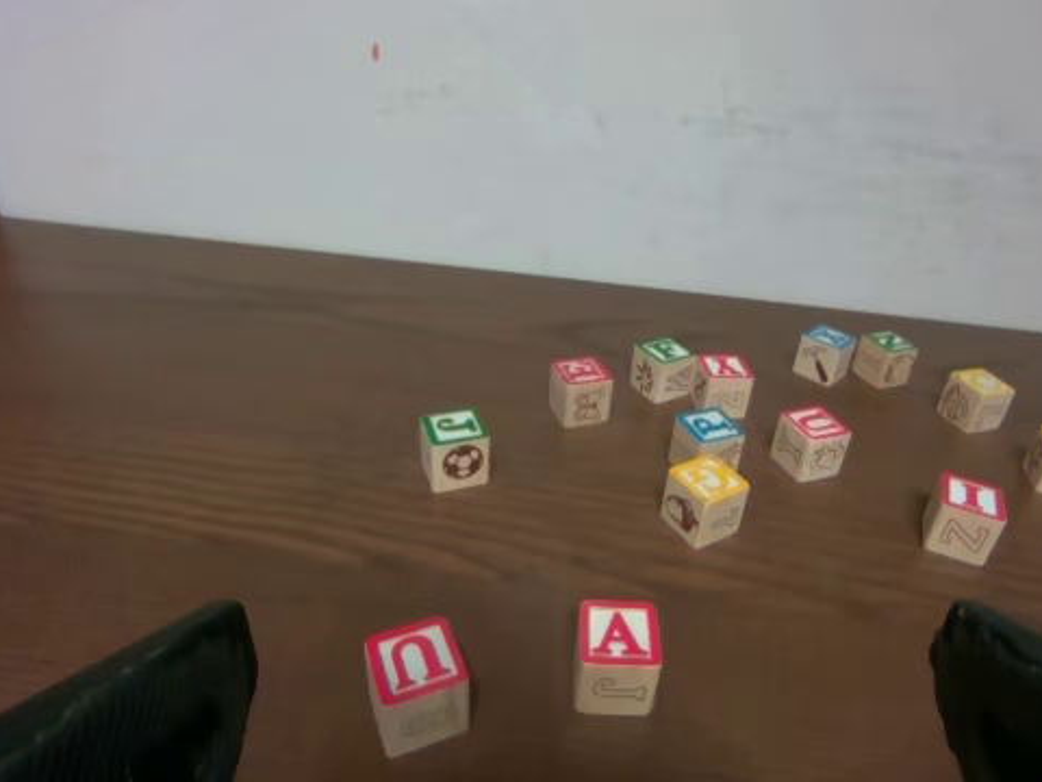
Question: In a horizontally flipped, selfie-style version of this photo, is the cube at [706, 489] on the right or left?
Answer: Left

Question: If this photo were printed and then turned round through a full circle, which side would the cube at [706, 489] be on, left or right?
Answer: Right

